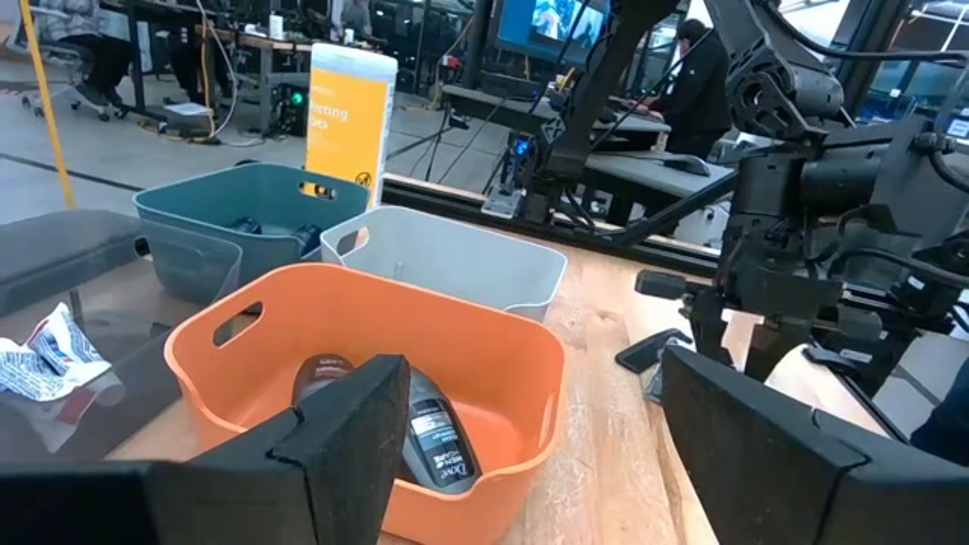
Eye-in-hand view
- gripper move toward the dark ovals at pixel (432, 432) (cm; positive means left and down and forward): [4.3, 12.6, 13.9]
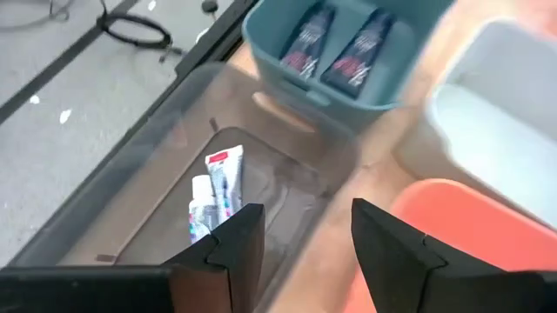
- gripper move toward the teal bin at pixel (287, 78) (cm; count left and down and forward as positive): [0.5, -3.9, 13.1]
